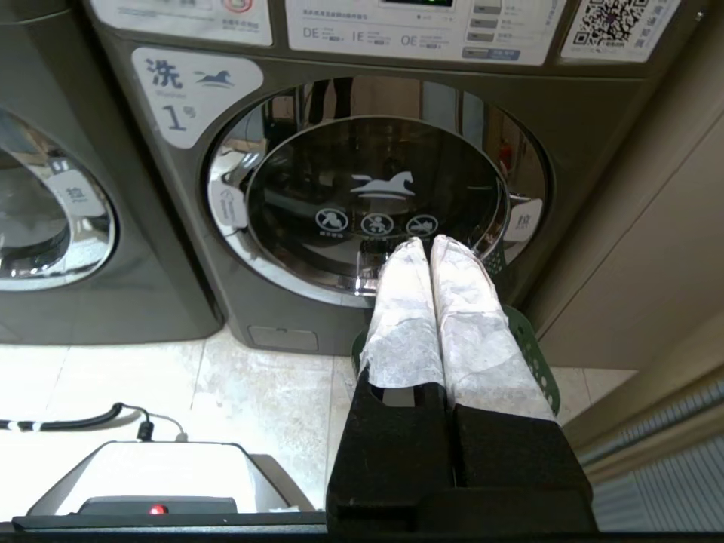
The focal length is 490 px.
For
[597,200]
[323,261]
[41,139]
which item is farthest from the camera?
[323,261]

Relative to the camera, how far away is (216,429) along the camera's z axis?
1.171m

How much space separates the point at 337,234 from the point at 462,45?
1.302 ft

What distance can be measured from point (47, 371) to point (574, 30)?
132.4cm

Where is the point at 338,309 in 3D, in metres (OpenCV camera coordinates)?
(-0.048, 0.080, 1.051)

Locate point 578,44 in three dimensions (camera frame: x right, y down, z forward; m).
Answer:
(0.238, -0.249, 0.526)

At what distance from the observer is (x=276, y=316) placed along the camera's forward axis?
43.49 inches

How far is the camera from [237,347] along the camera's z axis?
1285 mm

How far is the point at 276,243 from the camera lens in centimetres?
86.3

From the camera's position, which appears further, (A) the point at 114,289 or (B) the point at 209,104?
(A) the point at 114,289

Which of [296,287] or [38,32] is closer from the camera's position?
[38,32]

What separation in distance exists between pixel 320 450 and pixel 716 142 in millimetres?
972

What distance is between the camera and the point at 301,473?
3.679ft

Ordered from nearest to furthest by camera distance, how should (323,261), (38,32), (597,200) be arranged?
(38,32), (597,200), (323,261)

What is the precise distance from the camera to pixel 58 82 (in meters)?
0.629

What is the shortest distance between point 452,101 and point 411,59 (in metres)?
0.082

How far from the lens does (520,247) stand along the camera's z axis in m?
0.861

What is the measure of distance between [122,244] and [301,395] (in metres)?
0.547

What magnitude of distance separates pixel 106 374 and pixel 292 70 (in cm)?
99.0

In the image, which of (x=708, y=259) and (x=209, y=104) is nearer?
(x=209, y=104)

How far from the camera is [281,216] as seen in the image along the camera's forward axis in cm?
80.4

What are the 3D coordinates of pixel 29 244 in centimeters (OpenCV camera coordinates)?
(-59.8, -4.8, 91.2)

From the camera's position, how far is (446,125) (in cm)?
63.5
